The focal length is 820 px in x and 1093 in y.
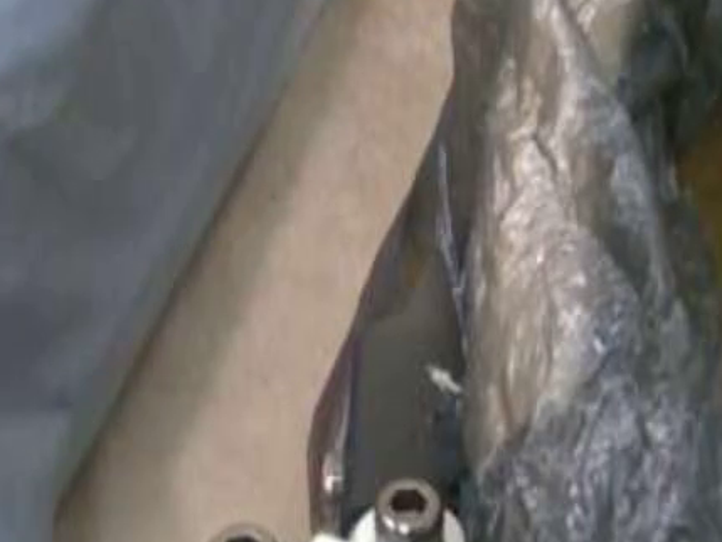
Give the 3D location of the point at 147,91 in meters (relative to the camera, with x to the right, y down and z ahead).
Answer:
(-0.144, -0.090, 0.569)

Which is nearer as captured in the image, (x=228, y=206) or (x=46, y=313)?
(x=46, y=313)

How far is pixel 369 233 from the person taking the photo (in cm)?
76.8

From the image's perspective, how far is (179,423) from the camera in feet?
2.18

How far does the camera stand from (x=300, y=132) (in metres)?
0.86

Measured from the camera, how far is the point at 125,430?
665mm

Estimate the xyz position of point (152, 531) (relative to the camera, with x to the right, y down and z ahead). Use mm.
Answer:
(-152, 144, 609)

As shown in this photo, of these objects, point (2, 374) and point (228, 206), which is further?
point (228, 206)

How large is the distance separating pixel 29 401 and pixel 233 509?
0.18 metres

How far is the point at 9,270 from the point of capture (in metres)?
0.46

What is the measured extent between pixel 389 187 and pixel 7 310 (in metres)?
0.41

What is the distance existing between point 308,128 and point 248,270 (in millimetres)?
160

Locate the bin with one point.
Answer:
[594,406]

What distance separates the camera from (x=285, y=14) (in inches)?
30.50

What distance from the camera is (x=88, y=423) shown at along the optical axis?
1.830 ft

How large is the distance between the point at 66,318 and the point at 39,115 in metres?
0.10

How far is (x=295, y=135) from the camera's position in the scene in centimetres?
85.4
